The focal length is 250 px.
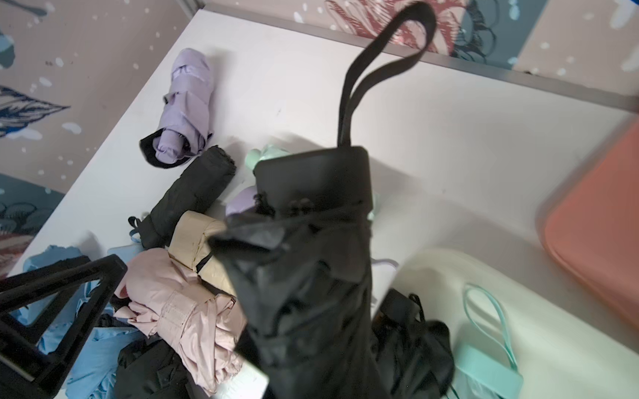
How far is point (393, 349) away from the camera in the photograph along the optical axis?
200mm

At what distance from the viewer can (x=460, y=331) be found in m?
0.253

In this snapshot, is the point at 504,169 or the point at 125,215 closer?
the point at 504,169

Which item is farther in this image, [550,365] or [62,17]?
[62,17]

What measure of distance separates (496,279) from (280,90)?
37.5cm

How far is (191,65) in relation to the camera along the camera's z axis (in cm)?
38.6

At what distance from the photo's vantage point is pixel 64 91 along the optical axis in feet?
1.474

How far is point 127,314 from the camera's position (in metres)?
0.284

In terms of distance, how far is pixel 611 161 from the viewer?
271mm

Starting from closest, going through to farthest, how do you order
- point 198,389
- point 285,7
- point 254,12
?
point 198,389
point 285,7
point 254,12

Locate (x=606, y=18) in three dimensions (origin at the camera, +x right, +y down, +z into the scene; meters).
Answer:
(0.329, -0.194, 0.279)

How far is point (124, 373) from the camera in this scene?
0.853ft

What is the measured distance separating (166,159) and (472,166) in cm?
42.8

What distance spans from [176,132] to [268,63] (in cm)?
19.3

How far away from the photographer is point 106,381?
0.276 meters

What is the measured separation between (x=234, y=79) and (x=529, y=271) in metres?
0.495

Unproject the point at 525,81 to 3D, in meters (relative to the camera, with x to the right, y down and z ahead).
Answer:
(0.284, -0.152, 0.338)
